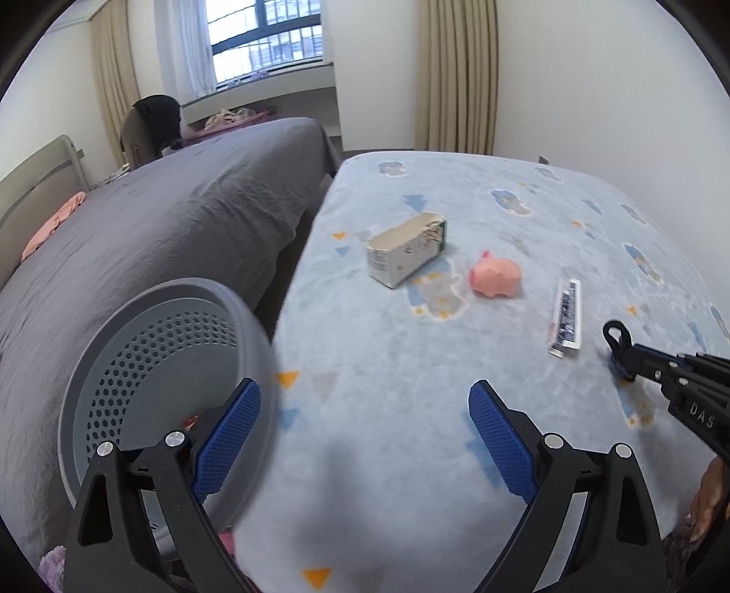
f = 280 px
Where along the depth axis is the spot at (328, 112), counting from the camera? 200.3 cm
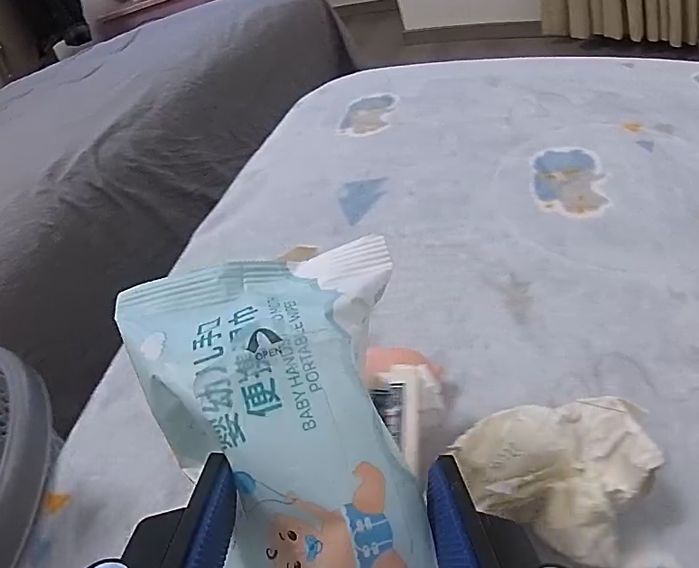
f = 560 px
Where along the depth axis is the spot at (617, 125), counting from the camera? 39.9 cm
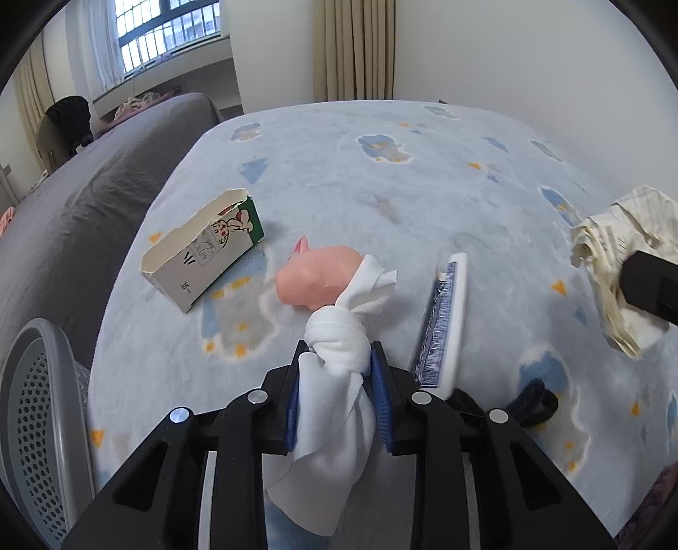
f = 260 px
Where along the depth axis is the spot at (436, 299), counting from the camera? 14.7 cm
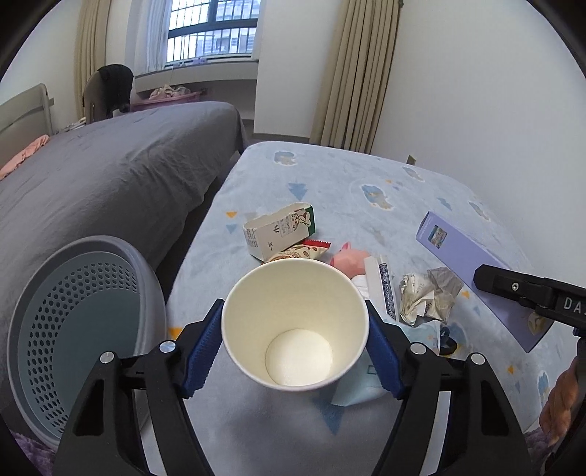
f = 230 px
Where along the depth axis is the spot at (225, 365), counting from the camera? 15.5 cm
